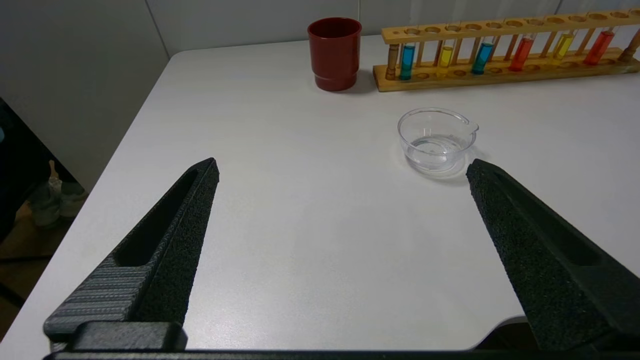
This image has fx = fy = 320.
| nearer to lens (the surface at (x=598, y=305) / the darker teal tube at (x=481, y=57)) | the surface at (x=598, y=305) |
